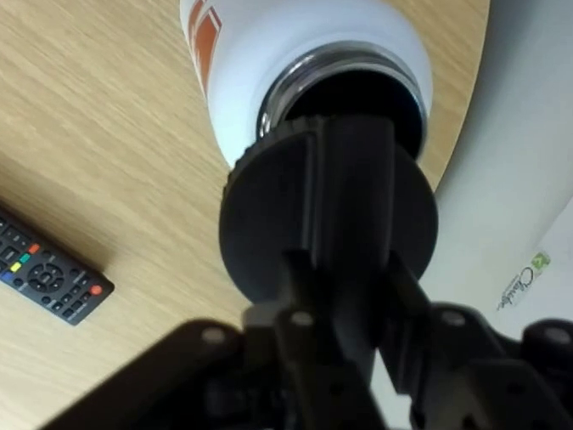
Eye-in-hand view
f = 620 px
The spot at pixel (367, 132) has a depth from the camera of 6.1 inches.
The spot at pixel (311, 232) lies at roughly 6.5 inches from the camera.
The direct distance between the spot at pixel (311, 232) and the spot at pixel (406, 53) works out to 3.8 inches.
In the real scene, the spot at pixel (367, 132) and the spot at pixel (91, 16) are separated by 11.9 inches, point to point.
